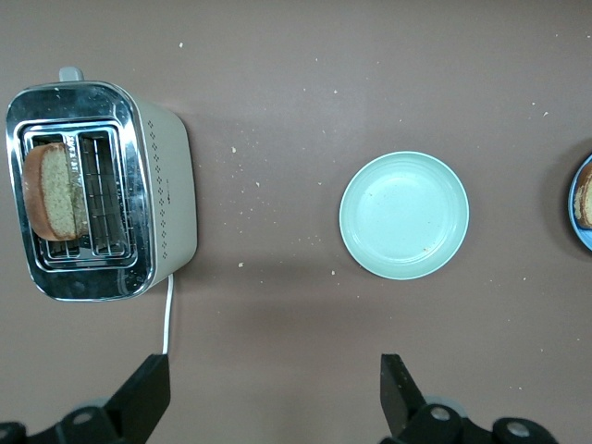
(1) What is the depth value of the surface at (165, 425)? Measure in cm.
Solution: approx. 63 centimeters
(2) What is the depth value of the surface at (554, 73)? Measure in cm.
Solution: approx. 54 centimeters
(3) What is the depth value of the surface at (300, 382)? Measure in cm.
Solution: approx. 61 centimeters
(4) What is the depth value of the surface at (284, 329)? Measure in cm.
Solution: approx. 60 centimeters
(5) What is the depth value of the surface at (67, 273)? Measure in cm.
Solution: approx. 41 centimeters
(6) What is the depth value of the surface at (251, 237)? Measure in cm.
Solution: approx. 58 centimeters
